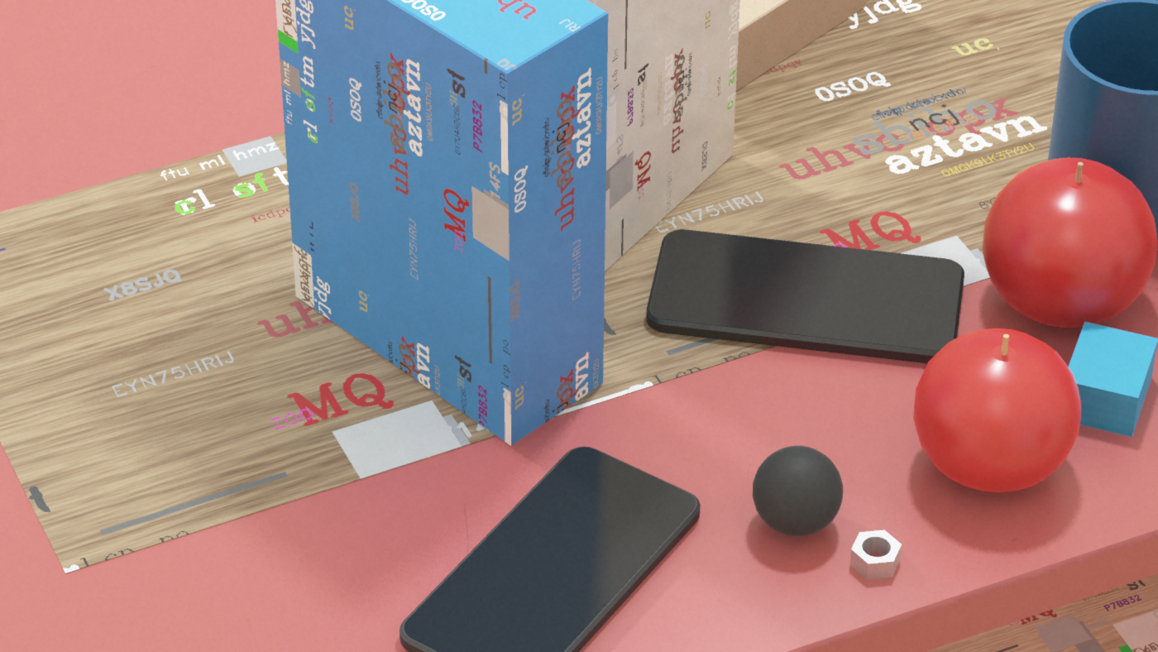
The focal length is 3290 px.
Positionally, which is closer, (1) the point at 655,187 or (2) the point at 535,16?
(2) the point at 535,16

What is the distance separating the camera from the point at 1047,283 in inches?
59.40

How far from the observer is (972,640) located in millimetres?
2264

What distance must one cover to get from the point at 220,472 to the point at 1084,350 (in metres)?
0.397

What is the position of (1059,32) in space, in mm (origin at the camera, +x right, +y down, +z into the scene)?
(253, -154, 1727)

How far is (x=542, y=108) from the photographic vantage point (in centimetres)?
137.9

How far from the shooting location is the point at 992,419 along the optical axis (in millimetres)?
1424

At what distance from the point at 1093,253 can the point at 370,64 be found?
34.5 cm

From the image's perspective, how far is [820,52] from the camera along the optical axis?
1713 mm

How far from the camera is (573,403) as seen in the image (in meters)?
1.510

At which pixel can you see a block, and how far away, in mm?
[1112,376], 1491 mm

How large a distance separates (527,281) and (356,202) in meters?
0.099

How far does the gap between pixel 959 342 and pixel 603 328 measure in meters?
0.164

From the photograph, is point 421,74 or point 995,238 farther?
point 995,238

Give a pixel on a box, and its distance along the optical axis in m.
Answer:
(454, 191), 1.420 m

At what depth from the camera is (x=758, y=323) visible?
5.055 ft

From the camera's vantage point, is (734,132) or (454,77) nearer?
(454,77)

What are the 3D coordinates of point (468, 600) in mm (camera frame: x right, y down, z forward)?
(-47, 117, 1407)

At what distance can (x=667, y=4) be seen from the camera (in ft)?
4.998
